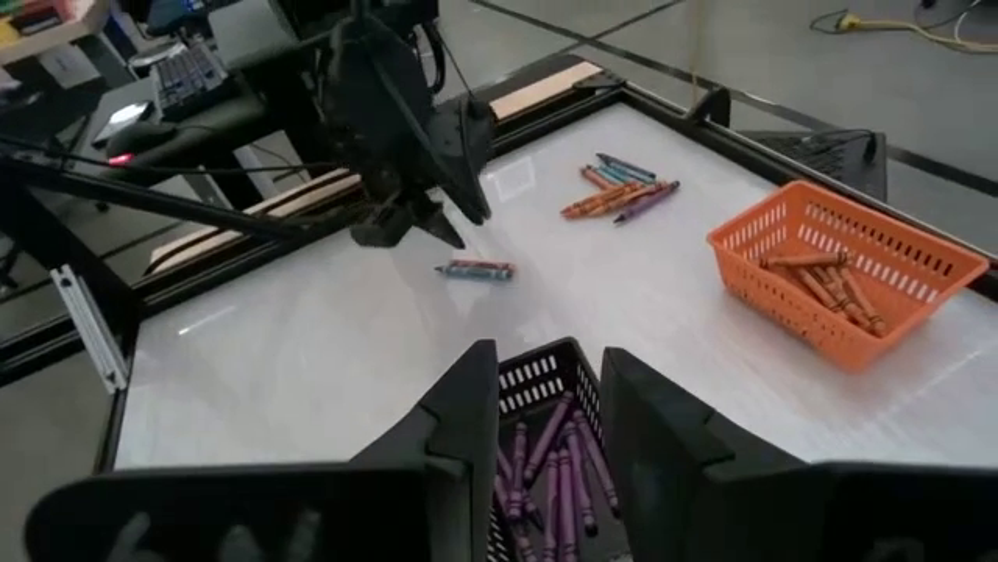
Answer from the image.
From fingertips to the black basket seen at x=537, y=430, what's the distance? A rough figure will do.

Roughly 0.30m.

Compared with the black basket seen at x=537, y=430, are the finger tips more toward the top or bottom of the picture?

Top.

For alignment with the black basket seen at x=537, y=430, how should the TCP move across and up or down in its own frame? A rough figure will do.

Right 0.02m; down 0.19m.

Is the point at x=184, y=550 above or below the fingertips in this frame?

Below.

